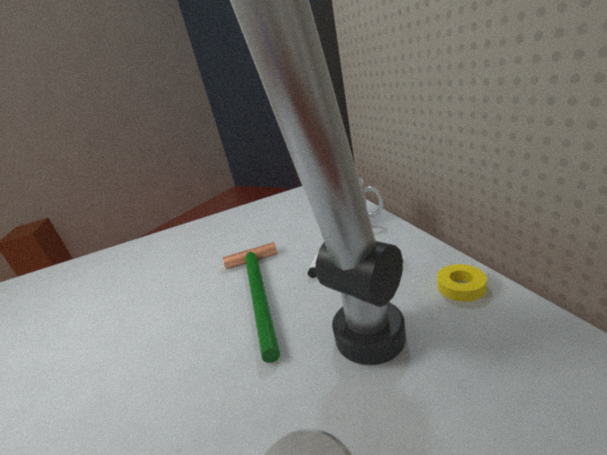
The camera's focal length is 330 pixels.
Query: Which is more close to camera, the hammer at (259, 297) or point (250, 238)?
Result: hammer at (259, 297)
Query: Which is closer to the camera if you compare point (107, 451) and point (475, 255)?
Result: point (107, 451)
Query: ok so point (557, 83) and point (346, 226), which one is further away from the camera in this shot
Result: point (557, 83)
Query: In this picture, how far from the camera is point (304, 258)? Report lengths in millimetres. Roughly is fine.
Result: 666
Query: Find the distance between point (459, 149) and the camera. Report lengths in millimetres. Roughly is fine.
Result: 650
